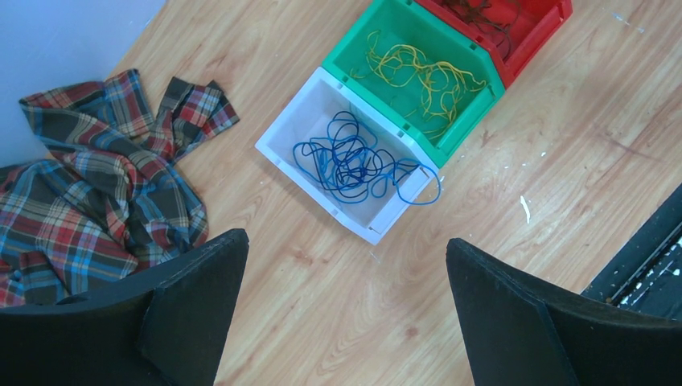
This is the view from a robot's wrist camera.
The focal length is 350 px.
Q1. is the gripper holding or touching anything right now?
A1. No, nothing

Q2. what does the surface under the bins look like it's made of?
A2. Wood or wood-look laminate

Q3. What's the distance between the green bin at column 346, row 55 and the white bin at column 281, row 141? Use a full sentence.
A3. The straight-line distance between the green bin at column 346, row 55 and the white bin at column 281, row 141 is 126mm.

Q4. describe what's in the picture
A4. Looking down past two black gripper fingers at a wood-look surface, there's a row of small open bins holding tangled cords, with a crumpled plaid cloth on the left and a dark object at the lower right.

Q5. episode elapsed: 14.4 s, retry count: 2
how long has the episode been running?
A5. The episode has been running for 14.4 s.

